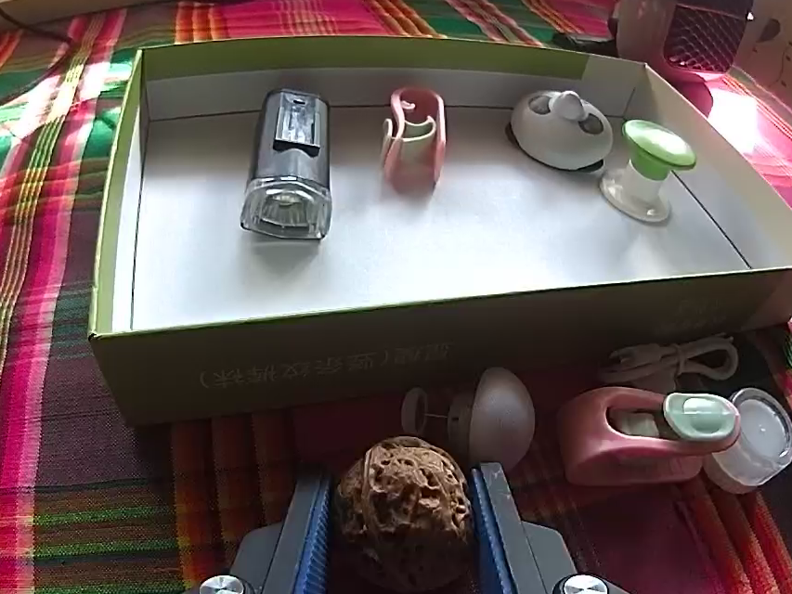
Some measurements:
Query: Can you measure the white round case at column 563, row 125 to the pink clip at column 412, row 139?
Result: 70 mm
Query: How wide do my fingers need to spread to hold the torch at column 289, row 166?
Result: 24 mm
Query: Give the depth of the torch at column 289, row 166 relative to the camera.
Result: 167 mm
